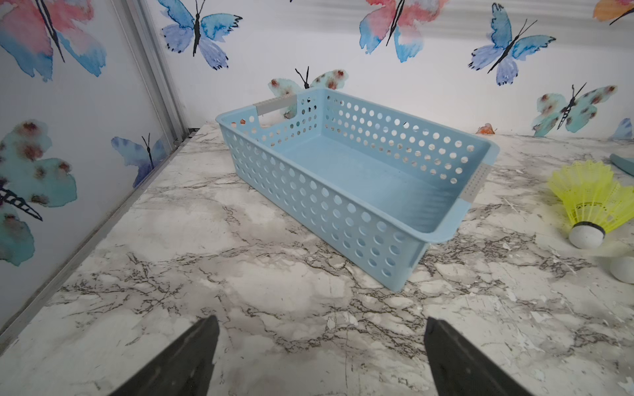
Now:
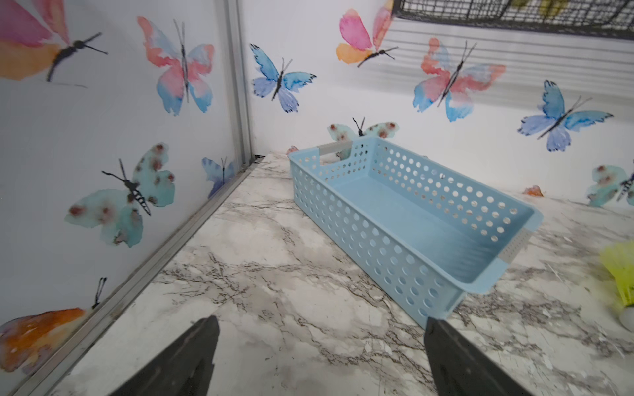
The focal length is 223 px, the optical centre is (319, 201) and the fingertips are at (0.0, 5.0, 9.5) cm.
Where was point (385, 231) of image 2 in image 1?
[335, 189]
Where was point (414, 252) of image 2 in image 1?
[369, 209]
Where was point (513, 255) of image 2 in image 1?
[474, 193]
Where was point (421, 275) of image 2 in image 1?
[379, 233]
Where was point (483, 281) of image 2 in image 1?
[445, 228]
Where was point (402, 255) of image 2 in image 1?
[357, 214]
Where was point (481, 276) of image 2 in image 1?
[443, 222]
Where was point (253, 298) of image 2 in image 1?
[189, 296]
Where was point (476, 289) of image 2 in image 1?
[438, 238]
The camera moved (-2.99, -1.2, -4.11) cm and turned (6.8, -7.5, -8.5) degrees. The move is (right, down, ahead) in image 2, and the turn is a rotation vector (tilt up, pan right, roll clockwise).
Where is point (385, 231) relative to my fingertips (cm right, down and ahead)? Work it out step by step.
Same point in image 1: (335, 189)
Lens distortion: small
Corrected for the turn = (335, 189) rotated by (-6.8, 7.5, 8.5) degrees = (364, 220)
Shift in x = 364 − 385 = -21 px
Pixels from centre = 364 − 319 = 45 px
Depth = (focal length × move right − pixels from centre × move ahead) / shift = (223 × (-2.99) − 45 × (-4.11)) / (-21) = (-666.77 − (-184.95)) / (-21) = -481.82 / (-21) = 22.9 cm
Right of the camera ≈ 6.8 cm
Down from the camera ≈ 2.8 cm
Offset = (right, down, depth) − fingertips = (6.8, 2.8, 22.9) − (0.0, 5.0, 9.5) = (6.8, -2.2, 13.4) cm
Between the fingers? no
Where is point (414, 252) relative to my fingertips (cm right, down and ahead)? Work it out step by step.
Same point in image 1: (369, 209)
Lens distortion: small
Corrected for the turn = (369, 209) rotated by (-6.8, 7.5, 8.5) degrees = (398, 247)
Shift in x = 398 − 414 = -16 px
Pixels from centre = 398 − 319 = 79 px
Depth = (focal length × move right − pixels from centre × move ahead) / shift = (223 × (-2.99) − 79 × (-4.11)) / (-16) = (-666.77 − (-324.69)) / (-16) = -342.08 / (-16) = 21.4 cm
Right of the camera ≈ 9.1 cm
Down from the camera ≈ 4.6 cm
Offset = (right, down, depth) − fingertips = (9.1, 4.6, 21.4) − (0.0, 5.0, 9.5) = (9.1, -0.4, 11.9) cm
Between the fingers? no
